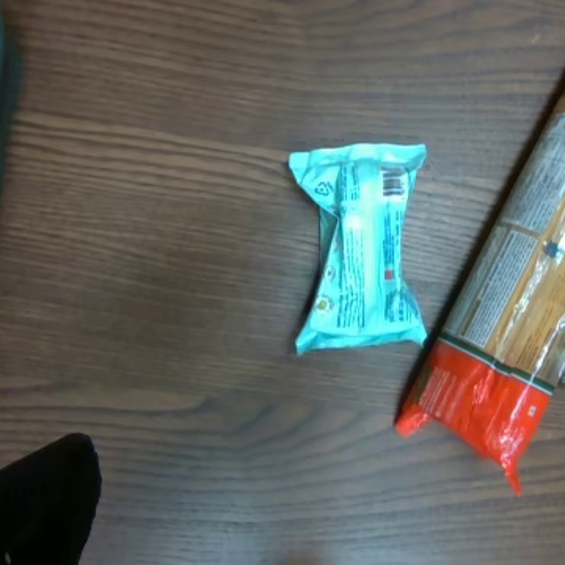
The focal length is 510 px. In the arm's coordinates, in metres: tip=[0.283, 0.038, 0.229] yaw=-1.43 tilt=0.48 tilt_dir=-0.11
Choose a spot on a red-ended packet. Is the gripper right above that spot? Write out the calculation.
Red-ended packet: at (487, 382)
Spot straight below the gripper: (310, 341)
Gap right in the picture ≈ 0.102 m
Gap up in the picture ≈ -0.022 m
Picture right, in the arm's axes = (cos(yaw), sin(yaw)) = (cos(-1.43), sin(-1.43)) = (0.140, -0.990)
Picture up, in the arm's axes = (-sin(yaw), cos(yaw)) = (0.990, 0.140)
Move = gap right × picture right + gap up × picture up = 0.102 × (0.140, -0.990) + (-0.022) × (0.990, 0.140) = (-0.007, -0.104) m
Target = tip + move = (0.283, 0.038) + (-0.007, -0.104) = (0.276, -0.066) m
Distance to move = √((-0.007)² + (-0.104)²) = 0.104 m
Lined up (within 0.02 m)? 0.104 ≥ 0.02, so no
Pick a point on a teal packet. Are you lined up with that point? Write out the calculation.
Teal packet: at (358, 178)
Spot straight below the gripper: (310, 341)
Gap right in the picture ≈ 0.027 m
Gap up in the picture ≈ 0.097 m
Picture right, in the arm's axes = (cos(yaw), sin(yaw)) = (cos(-1.43), sin(-1.43)) = (0.140, -0.990)
Picture up, in the arm's axes = (-sin(yaw), cos(yaw)) = (0.990, 0.140)
Move = gap right × picture right + gap up × picture up = 0.027 × (0.140, -0.990) + 0.097 × (0.990, 0.140) = (0.100, -0.013) m
Target = tip + move = (0.283, 0.038) + (0.100, -0.013) = (0.383, 0.025) m
Distance to move = √(0.100² + (-0.013)²) = 0.101 m
Lined up (within 0.02 m)? 0.101 ≥ 0.02, so no
